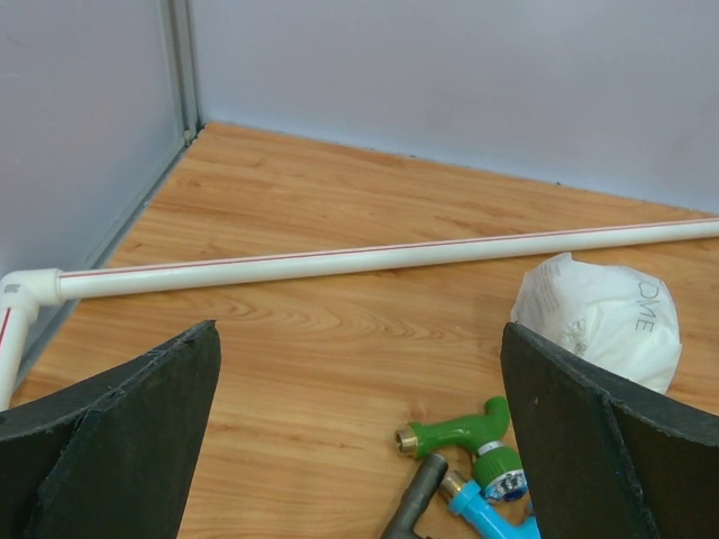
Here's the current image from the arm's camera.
Is the spot at pixel (461, 198) or is the spot at pixel (275, 308) the farther one from the camera? Of the spot at pixel (461, 198) and the spot at pixel (275, 308), the more distant from the viewpoint is the spot at pixel (461, 198).
How distant is the spot at pixel (461, 198) from the spot at pixel (669, 500)? The straight-line distance between the spot at pixel (669, 500) and the spot at pixel (461, 198) is 0.60 m.
Tell me which of the spot at pixel (254, 194) and the spot at pixel (669, 500) is more distant from the lens. Ranking the spot at pixel (254, 194) and the spot at pixel (669, 500) by depth, the farther comes out as the spot at pixel (254, 194).
Please compute the straight-line distance between the spot at pixel (25, 167) and the spot at pixel (275, 308). The spot at pixel (25, 167) and the spot at pixel (275, 308) sit about 0.25 m from each other.
what is distance of the spot at pixel (25, 167) to the camera Looking through the camera, the spot at pixel (25, 167) is about 0.42 m away.
i need the depth for the spot at pixel (291, 349) Looking through the camera, the spot at pixel (291, 349) is about 0.44 m away.
Let me know the depth of the spot at pixel (349, 413). In camera coordinates, the spot at pixel (349, 413) has a depth of 0.40 m.
How far apart are the spot at pixel (291, 349) and the spot at pixel (254, 194) in real space, point to point? As the crow flies, the spot at pixel (291, 349) to the spot at pixel (254, 194) is 0.24 m.
